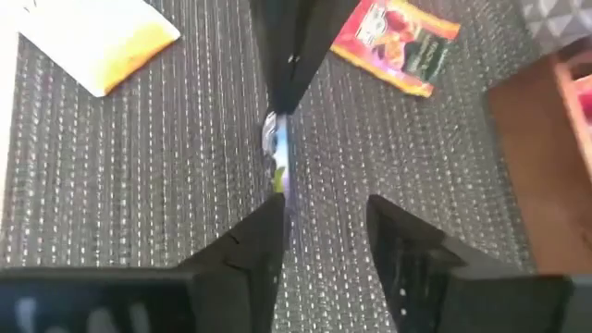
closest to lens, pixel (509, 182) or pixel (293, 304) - pixel (293, 304)
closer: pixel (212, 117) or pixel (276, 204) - pixel (276, 204)
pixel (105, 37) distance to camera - 189 millimeters
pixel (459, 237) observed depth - 193 millimeters
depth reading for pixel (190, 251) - 169 millimeters
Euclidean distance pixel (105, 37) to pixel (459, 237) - 258 millimeters
